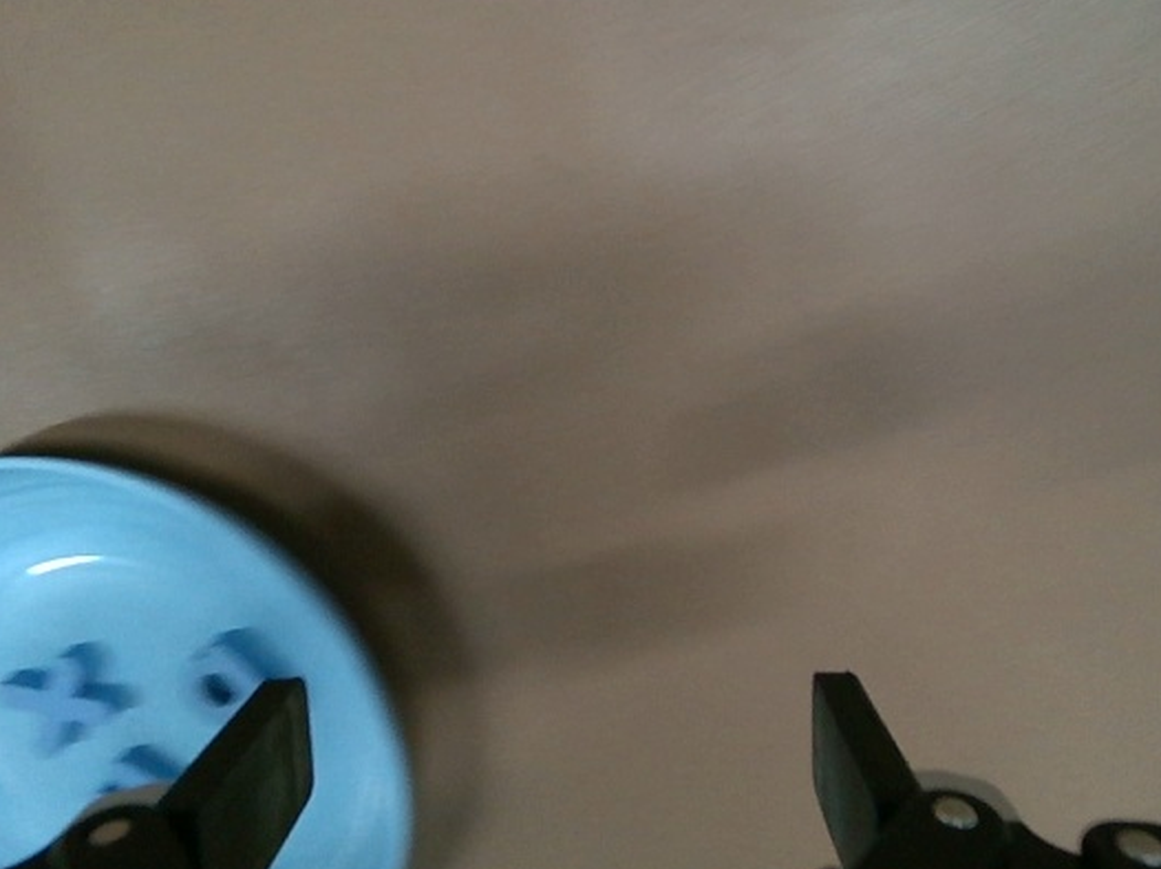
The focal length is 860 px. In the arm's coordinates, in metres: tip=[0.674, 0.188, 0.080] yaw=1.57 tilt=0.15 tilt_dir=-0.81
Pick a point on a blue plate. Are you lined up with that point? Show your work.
Blue plate: pixel (98, 614)
Where the gripper would land: (611, 522)
Offset right in the picture ≈ -0.157 m
Offset up in the picture ≈ -0.032 m
Picture right, in the arm's axes = (cos(yaw), sin(yaw)) = (cos(1.57), sin(1.57)) = (0.001, 1.000)
Picture up, in the arm's axes = (-sin(yaw), cos(yaw)) = (-1.000, 0.001)
Move = offset right × picture right + offset up × picture up = -0.157 × (0.001, 1.000) + (-0.032) × (-1.000, 0.001) = (0.032, -0.157) m
Target = tip + move = (0.674, 0.188) + (0.032, -0.157) = (0.706, 0.031) m
Length of the move = √(0.032² + (-0.157)²) = 0.160 m
Lined up (within 0.02 m)? 0.160 ≥ 0.02, so no
